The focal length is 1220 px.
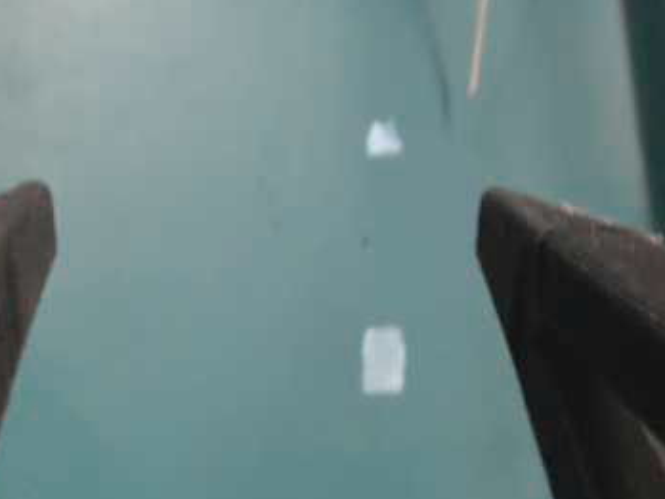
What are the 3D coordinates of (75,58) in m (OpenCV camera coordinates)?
(-0.077, -0.057, 0.356)

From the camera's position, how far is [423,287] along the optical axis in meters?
0.321

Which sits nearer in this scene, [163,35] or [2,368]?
[2,368]

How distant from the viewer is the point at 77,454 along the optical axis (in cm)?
28.7

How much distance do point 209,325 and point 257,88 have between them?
81 millimetres

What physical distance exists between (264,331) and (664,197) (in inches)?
4.68

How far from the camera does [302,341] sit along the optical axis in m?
0.309

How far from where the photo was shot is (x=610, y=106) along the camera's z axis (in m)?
0.361

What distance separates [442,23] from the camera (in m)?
0.376

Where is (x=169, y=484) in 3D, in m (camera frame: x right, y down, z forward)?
(-0.038, 0.055, 0.284)

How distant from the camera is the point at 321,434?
0.966ft

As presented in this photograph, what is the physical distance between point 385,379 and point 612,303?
0.184 metres

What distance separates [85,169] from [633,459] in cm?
22.6

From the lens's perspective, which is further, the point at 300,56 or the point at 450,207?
the point at 300,56

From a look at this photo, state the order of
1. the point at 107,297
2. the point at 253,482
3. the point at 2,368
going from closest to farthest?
the point at 2,368 < the point at 253,482 < the point at 107,297

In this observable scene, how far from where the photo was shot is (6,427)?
289 mm

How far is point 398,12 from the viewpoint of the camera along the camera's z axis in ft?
1.237

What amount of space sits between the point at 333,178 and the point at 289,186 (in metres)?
0.013

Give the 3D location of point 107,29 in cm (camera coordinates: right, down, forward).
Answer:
(-6.8, -6.7, 36.3)

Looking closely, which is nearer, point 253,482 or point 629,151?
point 253,482

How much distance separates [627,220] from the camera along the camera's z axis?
0.338 metres

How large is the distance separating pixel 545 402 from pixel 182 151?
8.32 inches

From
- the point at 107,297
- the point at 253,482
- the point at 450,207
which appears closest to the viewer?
the point at 253,482
